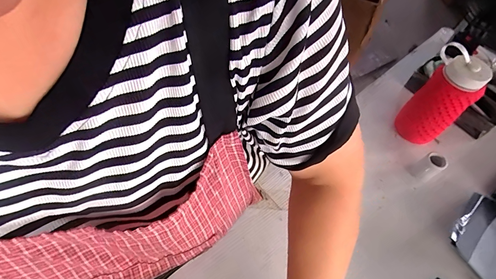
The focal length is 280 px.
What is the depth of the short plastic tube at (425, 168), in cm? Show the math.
Edge pixels: (413, 176), (444, 156)
Physical size: about 7.7 cm
Apparent size = sqrt((444 - 413)^2 + (176 - 156)^2) = 37 px
Depth = focal length * physical size / apparent size = 280 * 7.7 / 37 = 58.3 cm
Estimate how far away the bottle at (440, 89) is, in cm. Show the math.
Edge pixels: (473, 55), (414, 143)
Physical size: about 22.4 cm
Apparent size = sqrt((473 - 414)^2 + (143 - 55)^2) = 106 px
Depth = focal length * physical size / apparent size = 280 * 22.4 / 106 = 59.2 cm
